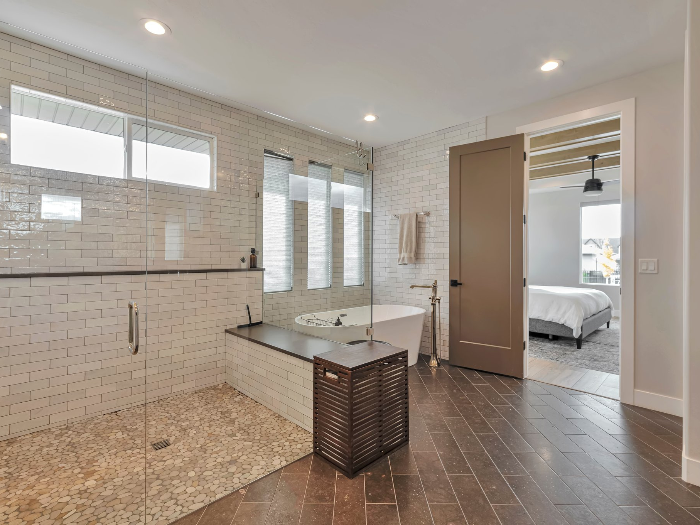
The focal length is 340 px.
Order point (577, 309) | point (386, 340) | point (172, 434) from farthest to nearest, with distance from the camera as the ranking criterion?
point (577, 309) > point (386, 340) > point (172, 434)

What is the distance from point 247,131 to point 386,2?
4.61ft

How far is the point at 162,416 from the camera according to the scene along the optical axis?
6.72ft

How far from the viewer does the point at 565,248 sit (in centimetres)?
776

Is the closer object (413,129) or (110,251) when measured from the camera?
(110,251)

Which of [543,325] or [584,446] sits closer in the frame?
[584,446]

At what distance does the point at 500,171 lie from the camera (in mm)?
3627

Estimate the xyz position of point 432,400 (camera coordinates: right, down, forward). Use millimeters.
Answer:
(731, 1213, 3020)

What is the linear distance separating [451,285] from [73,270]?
3437 millimetres

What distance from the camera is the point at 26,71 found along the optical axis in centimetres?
159

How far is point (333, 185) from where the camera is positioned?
9.33ft

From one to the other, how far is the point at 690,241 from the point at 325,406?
7.55 feet

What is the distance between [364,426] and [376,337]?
151 cm

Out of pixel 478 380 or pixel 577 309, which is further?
pixel 577 309

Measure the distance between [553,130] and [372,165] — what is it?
192cm

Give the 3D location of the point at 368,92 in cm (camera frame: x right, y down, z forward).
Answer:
(18, -160, 323)

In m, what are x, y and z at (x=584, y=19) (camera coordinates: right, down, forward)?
(1.54, -1.58, 2.24)

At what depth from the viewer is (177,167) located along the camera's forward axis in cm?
216

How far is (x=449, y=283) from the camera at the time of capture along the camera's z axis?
4091 mm

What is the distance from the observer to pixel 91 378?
1771 mm

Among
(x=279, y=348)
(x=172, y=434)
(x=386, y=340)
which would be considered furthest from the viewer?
(x=386, y=340)

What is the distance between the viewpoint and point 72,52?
6.12ft

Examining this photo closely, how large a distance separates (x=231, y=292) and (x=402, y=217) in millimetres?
2529
